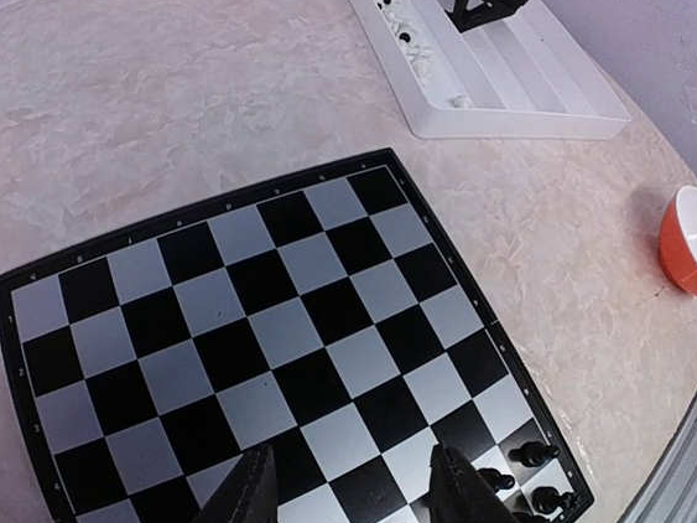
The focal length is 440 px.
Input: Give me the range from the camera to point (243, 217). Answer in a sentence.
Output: In this image, the depth of point (243, 217) is roughly 25.4cm.
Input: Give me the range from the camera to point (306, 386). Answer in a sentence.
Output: In this image, the depth of point (306, 386) is roughly 22.0cm.
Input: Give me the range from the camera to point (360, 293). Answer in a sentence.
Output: In this image, the depth of point (360, 293) is roughly 25.0cm.
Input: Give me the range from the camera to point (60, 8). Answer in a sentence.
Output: In this image, the depth of point (60, 8) is roughly 32.6cm.
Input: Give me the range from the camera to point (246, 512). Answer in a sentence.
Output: In this image, the depth of point (246, 512) is roughly 7.2cm.
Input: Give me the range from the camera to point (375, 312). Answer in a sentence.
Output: In this image, the depth of point (375, 312) is roughly 24.7cm.
